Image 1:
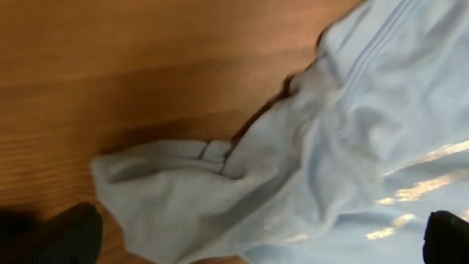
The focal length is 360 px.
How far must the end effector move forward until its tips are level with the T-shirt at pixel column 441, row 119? 0.159 m.
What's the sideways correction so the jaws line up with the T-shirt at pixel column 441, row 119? Right by 0.130 m.
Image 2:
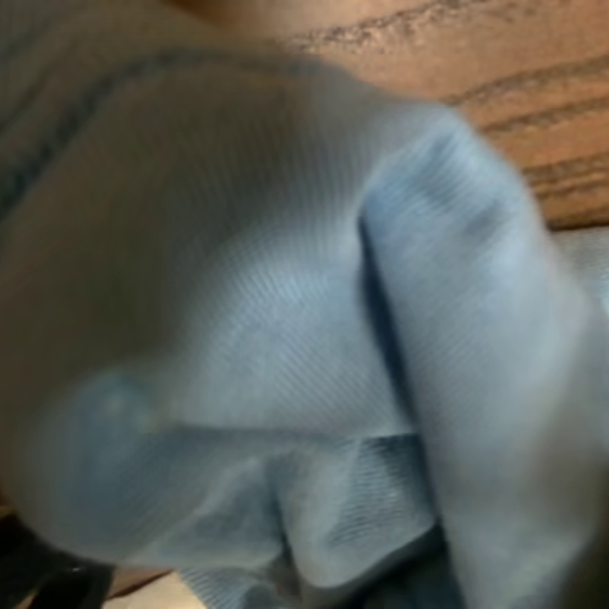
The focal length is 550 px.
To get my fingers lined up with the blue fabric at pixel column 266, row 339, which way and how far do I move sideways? Left by 0.012 m.
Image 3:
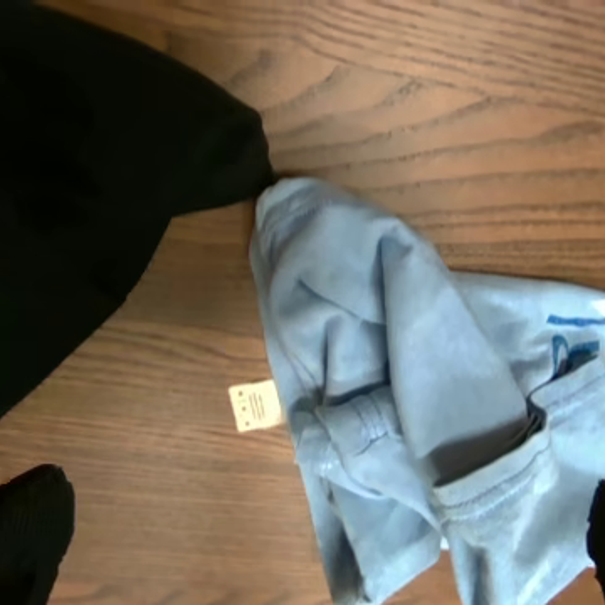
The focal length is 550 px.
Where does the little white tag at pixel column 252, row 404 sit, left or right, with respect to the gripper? Left.
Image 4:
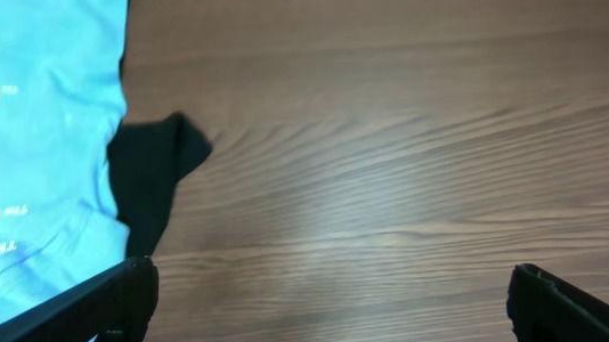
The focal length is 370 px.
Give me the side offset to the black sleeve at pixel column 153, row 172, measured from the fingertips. Left by 0.176 m.
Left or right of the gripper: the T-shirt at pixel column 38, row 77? Left.
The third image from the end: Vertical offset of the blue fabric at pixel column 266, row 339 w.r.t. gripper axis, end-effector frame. Up by 0.042 m.
